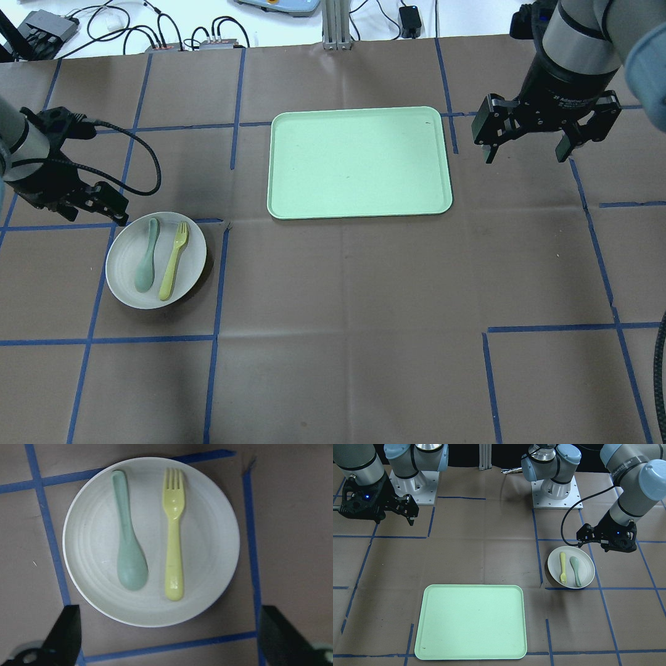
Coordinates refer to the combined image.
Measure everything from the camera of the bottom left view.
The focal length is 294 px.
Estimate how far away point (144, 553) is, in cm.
36.8
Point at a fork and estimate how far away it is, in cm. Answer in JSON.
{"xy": [174, 538], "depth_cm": 34.6}
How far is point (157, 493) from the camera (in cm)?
34.9
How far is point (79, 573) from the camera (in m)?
0.35
